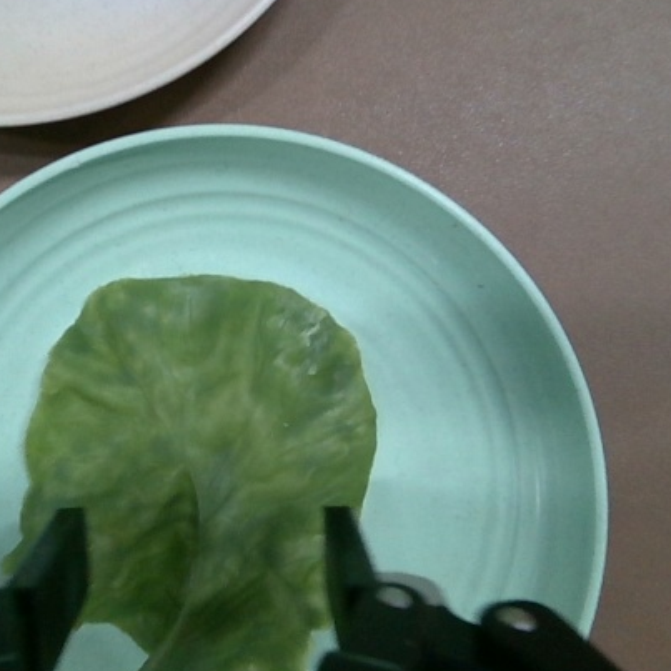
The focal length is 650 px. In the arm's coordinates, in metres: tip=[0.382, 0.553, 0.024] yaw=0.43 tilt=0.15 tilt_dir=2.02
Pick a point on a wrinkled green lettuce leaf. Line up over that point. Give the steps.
Wrinkled green lettuce leaf: at (203, 415)
Where the gripper would land: (204, 531)
Offset right in the picture ≈ 0.000 m
Offset up in the picture ≈ 0.029 m
Picture right, in the arm's axes = (cos(yaw), sin(yaw)) = (cos(0.43), sin(0.43)) = (0.909, 0.417)
Picture up, in the arm's axes = (-sin(yaw), cos(yaw)) = (-0.417, 0.909)
Move = offset right × picture right + offset up × picture up = 0.000 × (0.909, 0.417) + 0.029 × (-0.417, 0.909) = (-0.012, 0.026) m
Goal = tip + move = (0.382, 0.553) + (-0.012, 0.026) = (0.370, 0.579) m
Distance to move = √((-0.012)² + 0.026²) = 0.029 m
Lined up before the move (within 0.02 m)? 0.029 ≥ 0.02, so no
